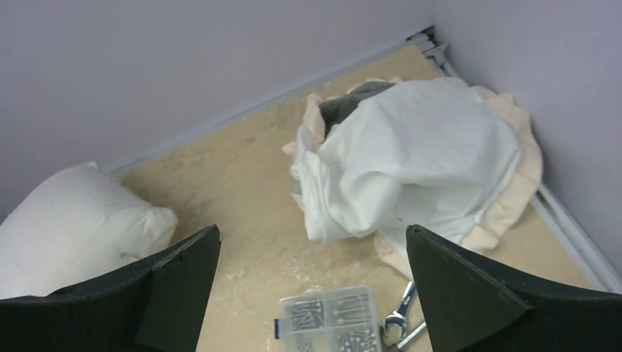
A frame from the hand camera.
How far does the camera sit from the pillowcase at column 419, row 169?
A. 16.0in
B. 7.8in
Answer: A. 16.0in
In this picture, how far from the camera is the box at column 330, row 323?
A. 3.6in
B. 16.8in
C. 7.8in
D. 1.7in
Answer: B. 16.8in
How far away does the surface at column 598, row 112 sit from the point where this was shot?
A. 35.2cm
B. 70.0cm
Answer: A. 35.2cm
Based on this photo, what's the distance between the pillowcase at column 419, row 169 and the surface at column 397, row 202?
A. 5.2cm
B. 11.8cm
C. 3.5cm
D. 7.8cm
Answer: A. 5.2cm
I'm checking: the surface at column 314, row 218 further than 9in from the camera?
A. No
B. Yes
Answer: B. Yes
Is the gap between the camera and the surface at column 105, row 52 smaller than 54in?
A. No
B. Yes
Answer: B. Yes
